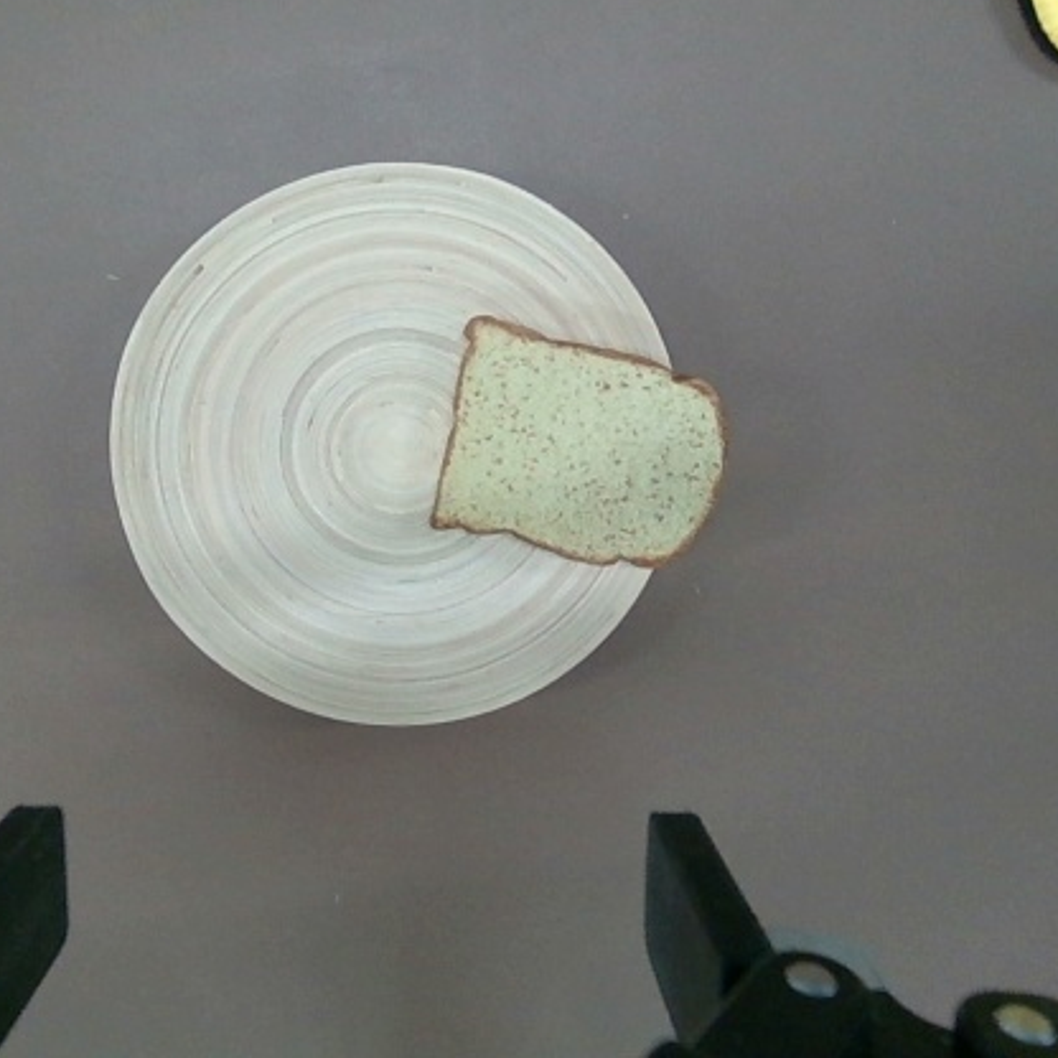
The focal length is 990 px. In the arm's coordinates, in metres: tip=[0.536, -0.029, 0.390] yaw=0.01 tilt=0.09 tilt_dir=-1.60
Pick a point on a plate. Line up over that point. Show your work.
Plate: pixel (291, 451)
Spot straight below the gripper: (406, 443)
Error right in the image ≈ -0.063 m
Error up in the image ≈ -0.002 m
Image right, in the arm's axes = (cos(yaw), sin(yaw)) = (cos(0.01), sin(0.01)) = (1.000, 0.010)
Image up, in the arm's axes = (-sin(yaw), cos(yaw)) = (-0.010, 1.000)
Move = error right × image right + error up × image up = -0.063 × (1.000, 0.010) + (-0.002) × (-0.010, 1.000) = (-0.063, -0.003) m
Goal = tip + move = (0.536, -0.029) + (-0.063, -0.003) = (0.473, -0.032) m
Length of the move = √((-0.063)² + (-0.003)²) = 0.063 m
Lined up already (within 0.02 m)? 0.063 ≥ 0.02, so no
